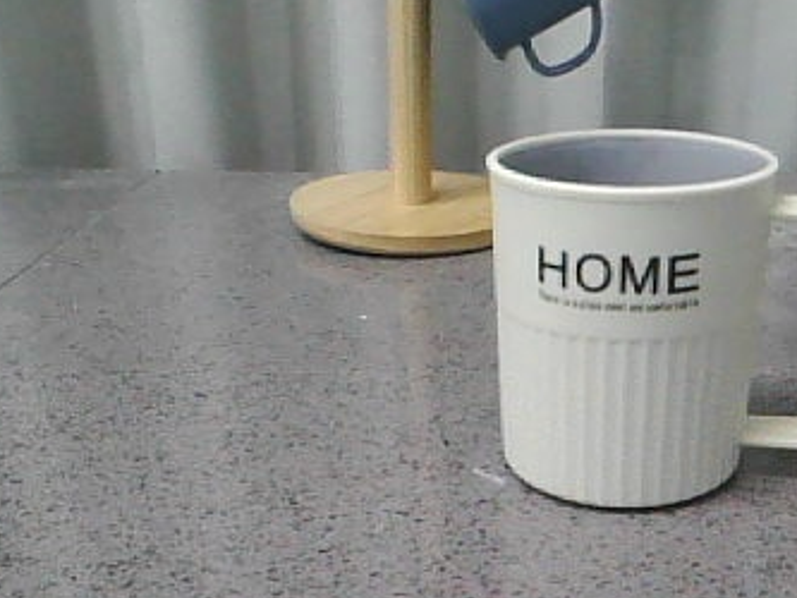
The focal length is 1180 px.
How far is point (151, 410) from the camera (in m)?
0.415
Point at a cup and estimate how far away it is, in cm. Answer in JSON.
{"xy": [637, 319], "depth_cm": 31.9}
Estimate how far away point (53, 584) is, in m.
0.314
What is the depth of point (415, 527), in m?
0.341
